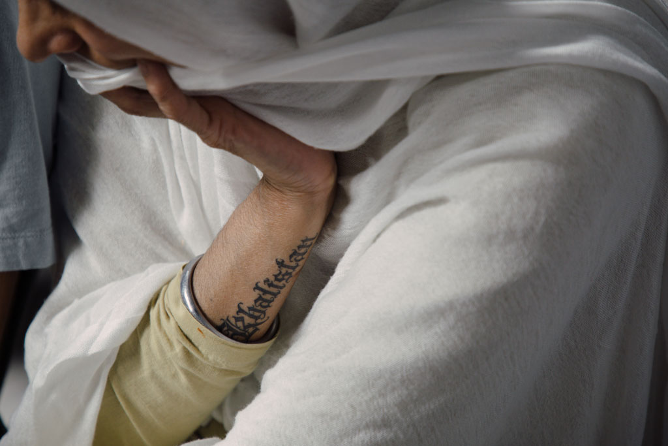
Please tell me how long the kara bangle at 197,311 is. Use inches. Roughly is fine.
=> 3 inches.
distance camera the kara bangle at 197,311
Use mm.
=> 512 millimeters.
